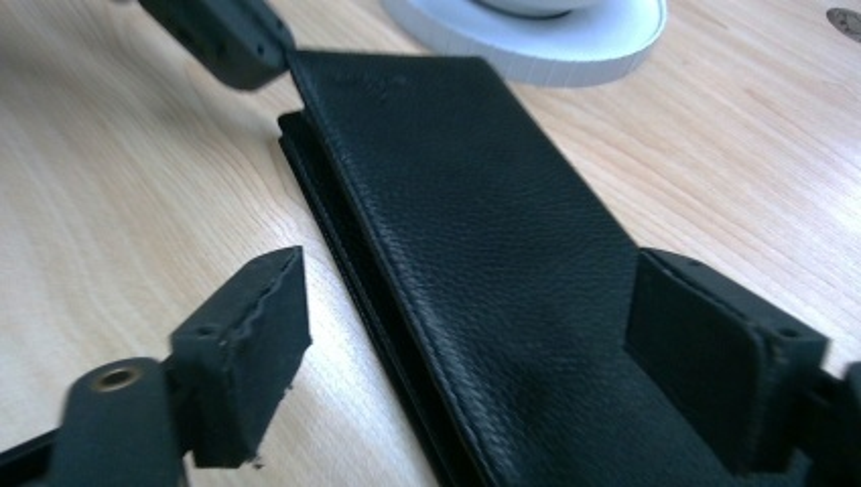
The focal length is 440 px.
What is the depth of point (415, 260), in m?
0.127
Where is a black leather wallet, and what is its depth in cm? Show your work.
Position in the image: (486, 252)
Opposite edges: (392, 382), (612, 219)
Span in the image = √((612 − 392)² + (382 − 219)²) = 274 px
Physical span ≈ 9.0 cm
Distance = focal length × physical span ÷ span in the image = 440 × 9.0 ÷ 274 = 14.5 cm
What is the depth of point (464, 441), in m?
0.106
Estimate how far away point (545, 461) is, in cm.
10.5
